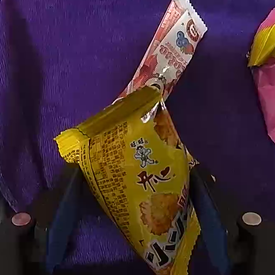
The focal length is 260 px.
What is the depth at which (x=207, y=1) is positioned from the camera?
0.179 metres

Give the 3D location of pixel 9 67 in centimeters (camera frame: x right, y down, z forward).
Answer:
(-7.4, -3.8, 13.2)

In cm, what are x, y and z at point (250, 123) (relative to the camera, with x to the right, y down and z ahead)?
(7.9, -0.8, 16.9)

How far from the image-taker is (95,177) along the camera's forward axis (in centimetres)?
10.9

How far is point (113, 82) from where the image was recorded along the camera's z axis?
166mm

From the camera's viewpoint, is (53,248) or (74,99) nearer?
(53,248)

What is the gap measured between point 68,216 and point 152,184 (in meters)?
0.036

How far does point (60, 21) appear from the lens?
0.525 feet

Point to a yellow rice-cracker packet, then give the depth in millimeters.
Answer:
[140,169], 105 millimeters

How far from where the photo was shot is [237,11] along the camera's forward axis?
189 millimetres

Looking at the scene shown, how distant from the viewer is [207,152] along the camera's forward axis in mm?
159

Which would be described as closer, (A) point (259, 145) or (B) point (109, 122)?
(B) point (109, 122)

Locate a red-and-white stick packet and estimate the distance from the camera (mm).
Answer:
(169,47), 143 mm

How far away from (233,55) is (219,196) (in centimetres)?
13.4

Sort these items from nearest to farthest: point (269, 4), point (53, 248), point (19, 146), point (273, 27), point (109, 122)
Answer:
point (53, 248) → point (109, 122) → point (19, 146) → point (273, 27) → point (269, 4)

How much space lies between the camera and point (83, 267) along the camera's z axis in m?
0.126

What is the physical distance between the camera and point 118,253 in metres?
0.133

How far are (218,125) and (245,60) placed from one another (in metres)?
0.064

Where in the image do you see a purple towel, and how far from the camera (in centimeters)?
(65,47), 16.4 centimeters
